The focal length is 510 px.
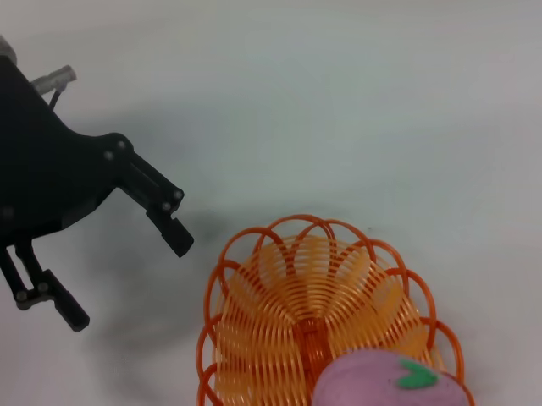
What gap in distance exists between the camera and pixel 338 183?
0.370 meters

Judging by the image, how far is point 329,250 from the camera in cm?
30.2

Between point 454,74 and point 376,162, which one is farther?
point 454,74

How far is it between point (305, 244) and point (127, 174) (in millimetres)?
108

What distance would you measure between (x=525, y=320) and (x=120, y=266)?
0.249 meters

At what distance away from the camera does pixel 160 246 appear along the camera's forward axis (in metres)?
0.344

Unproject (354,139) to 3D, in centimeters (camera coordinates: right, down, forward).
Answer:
(6.0, -5.1, 39.8)

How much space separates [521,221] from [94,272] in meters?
0.281

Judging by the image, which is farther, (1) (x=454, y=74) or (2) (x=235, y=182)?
(1) (x=454, y=74)

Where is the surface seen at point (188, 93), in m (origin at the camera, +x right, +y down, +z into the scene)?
(-0.076, -0.096, 0.443)

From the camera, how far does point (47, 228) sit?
259 mm

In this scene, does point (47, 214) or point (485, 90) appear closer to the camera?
point (47, 214)

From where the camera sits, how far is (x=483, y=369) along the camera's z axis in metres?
0.281

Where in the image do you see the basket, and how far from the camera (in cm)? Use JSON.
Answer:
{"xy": [279, 312], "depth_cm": 29.4}

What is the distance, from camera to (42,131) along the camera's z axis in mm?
268

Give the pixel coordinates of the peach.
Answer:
[380,385]

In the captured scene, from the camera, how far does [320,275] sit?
30.3cm

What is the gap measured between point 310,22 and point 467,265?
0.292 m

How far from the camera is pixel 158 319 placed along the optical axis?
31.1 cm
